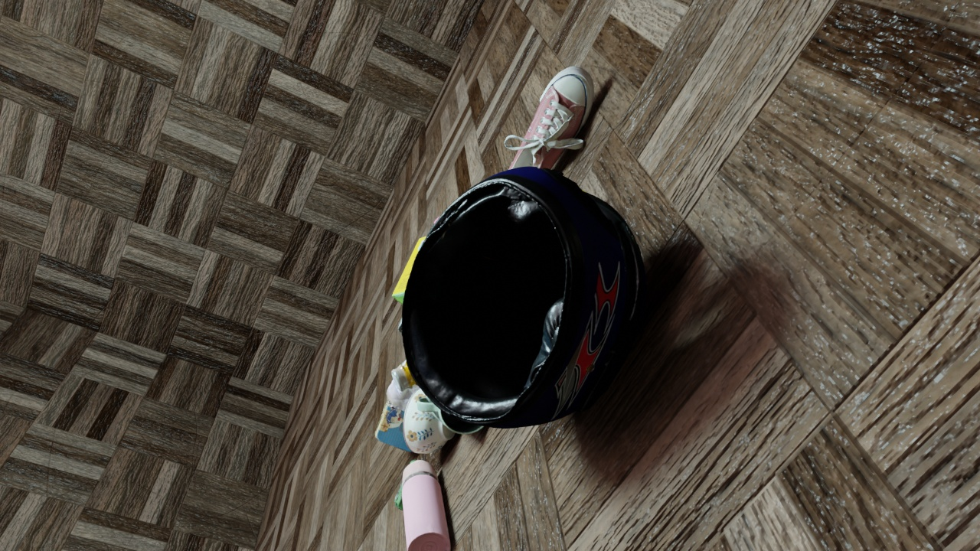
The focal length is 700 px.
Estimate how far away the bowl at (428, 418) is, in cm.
121.4
